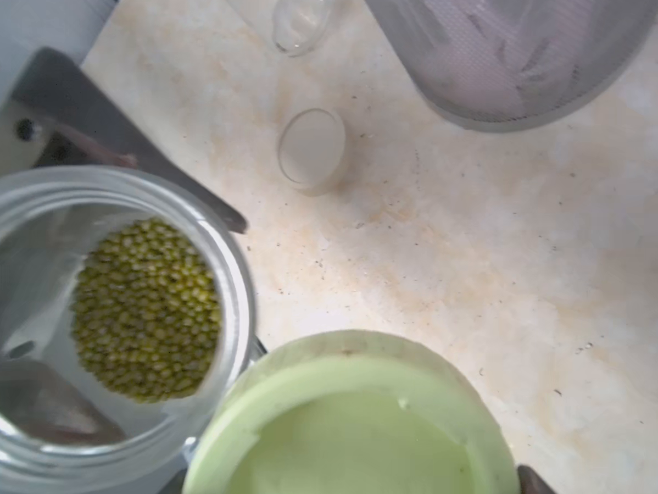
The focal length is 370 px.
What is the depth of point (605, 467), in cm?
24.2
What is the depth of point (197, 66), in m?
0.457
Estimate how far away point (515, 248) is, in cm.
28.1
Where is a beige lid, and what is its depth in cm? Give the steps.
Location: (312, 150)
Opposite edges: (311, 107), (311, 195)
Size in the image = 195 - 107 = 88 px
True size ≈ 8.2 cm
Depth = focal length · true size / size in the image = 370 · 8.2 / 88 = 34.5 cm
